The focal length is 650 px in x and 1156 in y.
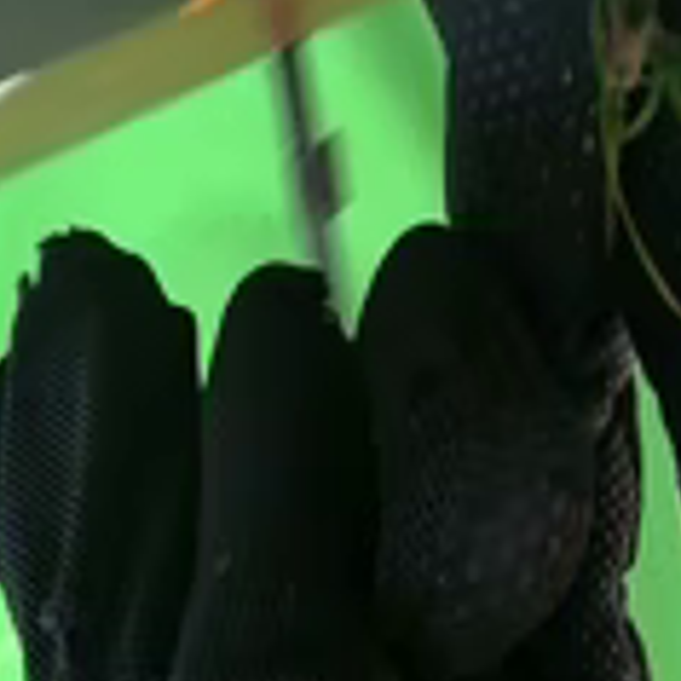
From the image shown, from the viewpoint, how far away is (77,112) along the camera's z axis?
35.7 centimetres

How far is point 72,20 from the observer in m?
0.253

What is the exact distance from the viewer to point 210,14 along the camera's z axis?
12.66 inches

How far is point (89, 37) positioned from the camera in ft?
0.911
